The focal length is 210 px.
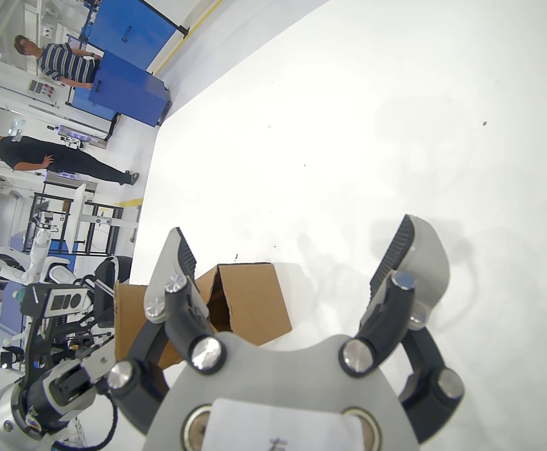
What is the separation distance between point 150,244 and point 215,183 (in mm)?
286

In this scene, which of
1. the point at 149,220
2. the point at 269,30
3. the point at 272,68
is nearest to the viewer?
the point at 272,68

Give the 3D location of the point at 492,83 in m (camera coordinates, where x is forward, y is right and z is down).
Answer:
(0.164, 0.175, -0.112)

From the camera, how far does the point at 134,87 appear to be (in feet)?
8.686

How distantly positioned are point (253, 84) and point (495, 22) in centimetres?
33.9

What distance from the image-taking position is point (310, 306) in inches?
8.57

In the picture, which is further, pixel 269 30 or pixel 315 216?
pixel 269 30

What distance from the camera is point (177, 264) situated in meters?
0.088

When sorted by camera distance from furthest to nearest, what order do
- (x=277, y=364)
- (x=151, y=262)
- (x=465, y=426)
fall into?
(x=151, y=262) → (x=465, y=426) → (x=277, y=364)

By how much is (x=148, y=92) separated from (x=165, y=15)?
1051 mm

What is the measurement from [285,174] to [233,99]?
0.252m

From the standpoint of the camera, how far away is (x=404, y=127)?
0.201 metres

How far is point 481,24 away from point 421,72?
0.217 ft

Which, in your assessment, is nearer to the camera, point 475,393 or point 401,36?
point 475,393

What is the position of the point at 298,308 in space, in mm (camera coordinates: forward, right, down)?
(225, 18, 101)

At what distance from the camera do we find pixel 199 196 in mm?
410

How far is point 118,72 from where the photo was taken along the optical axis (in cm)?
251.6

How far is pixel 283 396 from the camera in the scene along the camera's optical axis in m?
0.048

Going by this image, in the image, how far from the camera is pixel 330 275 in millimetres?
211

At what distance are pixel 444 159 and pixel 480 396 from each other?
17.6 centimetres

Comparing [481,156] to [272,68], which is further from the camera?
[272,68]

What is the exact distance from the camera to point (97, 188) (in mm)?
4392

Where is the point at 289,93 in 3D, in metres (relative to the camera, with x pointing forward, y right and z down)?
(0.320, 0.011, -0.191)
